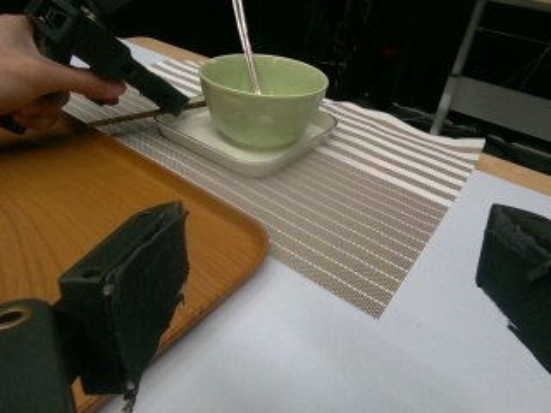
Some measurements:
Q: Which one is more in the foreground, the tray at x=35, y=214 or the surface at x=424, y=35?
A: the tray at x=35, y=214
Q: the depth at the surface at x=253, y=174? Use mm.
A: approximately 330 millimeters
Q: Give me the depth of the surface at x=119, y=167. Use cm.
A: approximately 32.1 centimeters
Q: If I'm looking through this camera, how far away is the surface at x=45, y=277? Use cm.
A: approximately 22.1 centimeters
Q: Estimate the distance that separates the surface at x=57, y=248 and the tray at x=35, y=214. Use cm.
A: approximately 4.3 centimeters
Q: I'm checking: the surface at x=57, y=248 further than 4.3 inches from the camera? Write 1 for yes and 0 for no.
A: 1
